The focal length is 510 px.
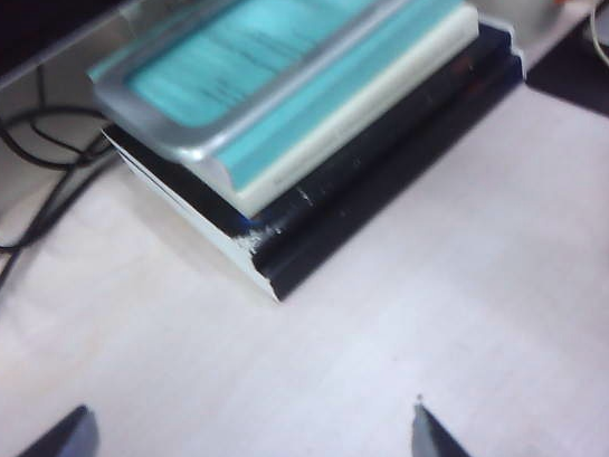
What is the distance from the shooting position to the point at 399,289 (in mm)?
344

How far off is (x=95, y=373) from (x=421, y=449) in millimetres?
312

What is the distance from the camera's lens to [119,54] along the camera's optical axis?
0.41m

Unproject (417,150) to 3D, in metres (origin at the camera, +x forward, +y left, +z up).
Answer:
(0.386, -0.086, 0.060)

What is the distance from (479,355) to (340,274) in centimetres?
10.5

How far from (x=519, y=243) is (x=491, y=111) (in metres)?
0.14

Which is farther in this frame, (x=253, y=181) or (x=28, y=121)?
(x=28, y=121)

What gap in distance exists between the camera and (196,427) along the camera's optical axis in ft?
1.03

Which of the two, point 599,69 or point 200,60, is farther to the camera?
point 599,69

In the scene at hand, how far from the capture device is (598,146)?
0.39m

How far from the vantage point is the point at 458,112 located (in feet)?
1.32

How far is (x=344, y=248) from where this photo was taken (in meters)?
0.37

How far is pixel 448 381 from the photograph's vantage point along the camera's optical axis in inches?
11.88

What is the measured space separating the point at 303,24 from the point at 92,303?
266mm

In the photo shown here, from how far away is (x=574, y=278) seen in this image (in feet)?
1.07

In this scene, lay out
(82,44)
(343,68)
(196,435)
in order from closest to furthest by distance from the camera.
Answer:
(196,435) → (343,68) → (82,44)

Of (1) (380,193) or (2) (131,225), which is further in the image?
(2) (131,225)

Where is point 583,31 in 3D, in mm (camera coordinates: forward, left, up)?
(437, -240, 169)

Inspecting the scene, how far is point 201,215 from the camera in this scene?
13.87 inches

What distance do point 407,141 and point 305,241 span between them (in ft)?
0.38

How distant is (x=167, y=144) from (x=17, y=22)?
0.341 ft

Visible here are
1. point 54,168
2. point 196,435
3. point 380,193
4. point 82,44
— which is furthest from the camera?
point 54,168

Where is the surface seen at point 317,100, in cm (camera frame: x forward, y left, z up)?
(34.1, -0.9, 8.7)
